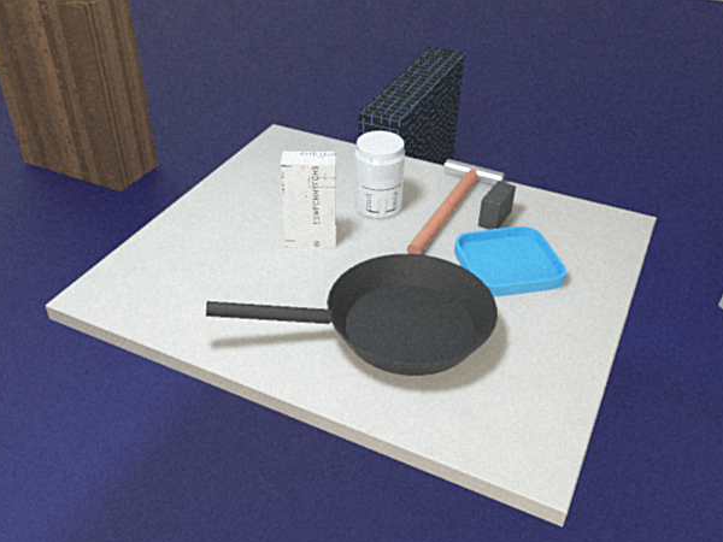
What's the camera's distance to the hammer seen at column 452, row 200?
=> 127.7 centimeters
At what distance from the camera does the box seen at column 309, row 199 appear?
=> 114.2 centimeters
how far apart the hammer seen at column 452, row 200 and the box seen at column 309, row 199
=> 27.7 centimeters
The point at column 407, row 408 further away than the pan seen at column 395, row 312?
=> No
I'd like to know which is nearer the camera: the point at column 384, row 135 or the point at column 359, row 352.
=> The point at column 359, row 352
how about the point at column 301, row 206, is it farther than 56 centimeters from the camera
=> Yes
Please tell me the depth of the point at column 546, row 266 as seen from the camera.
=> 116.7 centimeters
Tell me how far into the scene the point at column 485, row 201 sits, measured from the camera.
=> 122.3 centimeters
